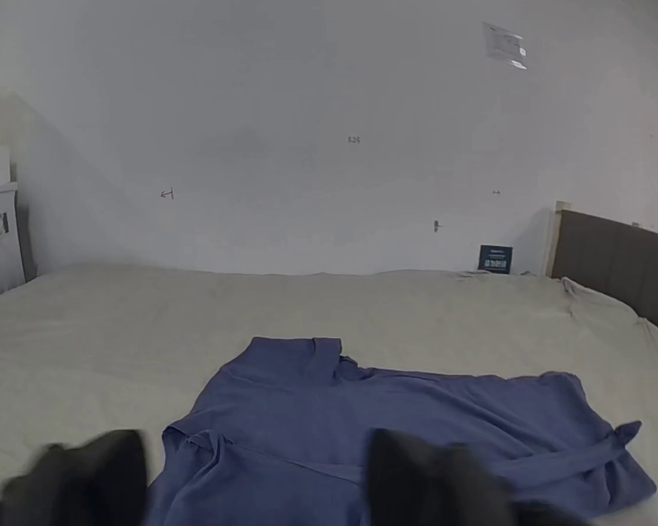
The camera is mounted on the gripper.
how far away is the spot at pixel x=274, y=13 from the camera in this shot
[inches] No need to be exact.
38in

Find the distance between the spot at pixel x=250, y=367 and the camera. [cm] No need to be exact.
50cm

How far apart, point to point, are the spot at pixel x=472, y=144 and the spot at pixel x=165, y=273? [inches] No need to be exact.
48in

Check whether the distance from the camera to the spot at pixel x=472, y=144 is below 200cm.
yes

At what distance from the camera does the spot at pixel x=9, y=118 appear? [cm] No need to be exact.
83cm

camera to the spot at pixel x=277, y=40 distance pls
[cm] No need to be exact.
99cm

